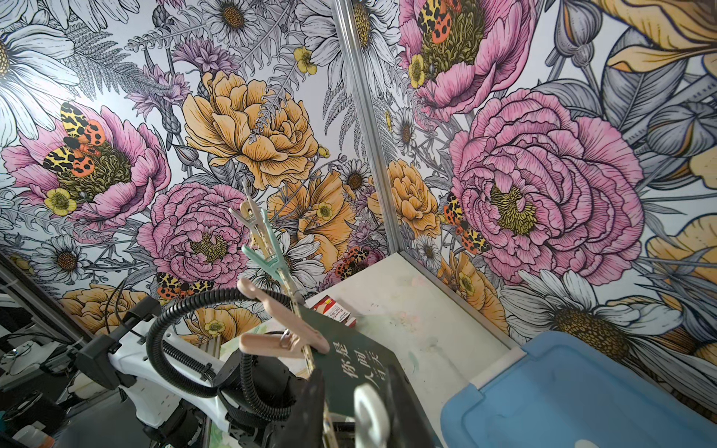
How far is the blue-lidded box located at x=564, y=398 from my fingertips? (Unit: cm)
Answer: 37.6 centimetres.
